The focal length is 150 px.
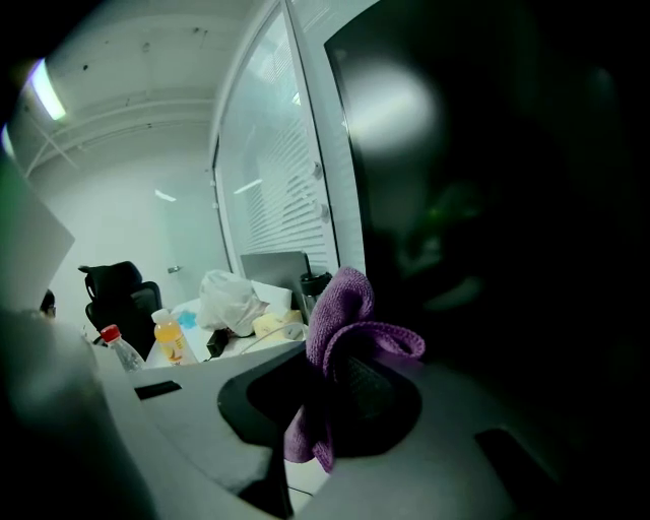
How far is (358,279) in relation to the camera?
3.49 inches

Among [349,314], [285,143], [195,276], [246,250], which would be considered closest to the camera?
[349,314]

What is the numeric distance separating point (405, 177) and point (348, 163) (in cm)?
24.1

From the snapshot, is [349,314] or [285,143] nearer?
[349,314]

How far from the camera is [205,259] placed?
189.9cm

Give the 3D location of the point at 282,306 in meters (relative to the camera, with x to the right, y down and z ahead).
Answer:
(-0.126, 0.129, 0.431)

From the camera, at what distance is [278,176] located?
0.441 meters

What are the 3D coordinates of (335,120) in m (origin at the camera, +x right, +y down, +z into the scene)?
(0.020, -0.293, 0.249)

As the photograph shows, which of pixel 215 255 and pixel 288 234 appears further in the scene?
pixel 215 255

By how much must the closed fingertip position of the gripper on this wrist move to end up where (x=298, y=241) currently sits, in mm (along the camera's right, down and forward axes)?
(-73, -113, 326)

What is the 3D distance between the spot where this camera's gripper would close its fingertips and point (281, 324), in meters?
0.330

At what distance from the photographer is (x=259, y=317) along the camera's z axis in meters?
0.449

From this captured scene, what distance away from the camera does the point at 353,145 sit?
0.083 m

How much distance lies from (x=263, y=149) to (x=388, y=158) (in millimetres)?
621

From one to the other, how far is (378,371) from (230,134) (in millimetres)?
1447

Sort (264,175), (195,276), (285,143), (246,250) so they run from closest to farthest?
1. (285,143)
2. (264,175)
3. (246,250)
4. (195,276)

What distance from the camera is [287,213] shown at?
0.445 metres

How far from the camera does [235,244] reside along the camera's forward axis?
1202 millimetres

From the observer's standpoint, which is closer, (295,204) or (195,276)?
(295,204)

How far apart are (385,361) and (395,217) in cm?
7.6

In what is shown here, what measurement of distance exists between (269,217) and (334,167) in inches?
14.26

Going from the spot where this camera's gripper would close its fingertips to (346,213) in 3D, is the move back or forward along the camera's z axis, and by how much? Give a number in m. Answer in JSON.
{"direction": "forward", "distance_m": 0.185}

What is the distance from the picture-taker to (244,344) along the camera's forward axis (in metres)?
0.405

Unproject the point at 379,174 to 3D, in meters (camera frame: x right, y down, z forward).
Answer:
(0.030, -0.049, 0.076)

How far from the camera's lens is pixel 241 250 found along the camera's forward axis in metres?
1.091

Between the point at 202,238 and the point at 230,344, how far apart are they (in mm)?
2148

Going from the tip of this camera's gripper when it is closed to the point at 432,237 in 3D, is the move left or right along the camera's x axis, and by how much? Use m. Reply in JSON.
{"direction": "right", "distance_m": 0.058}
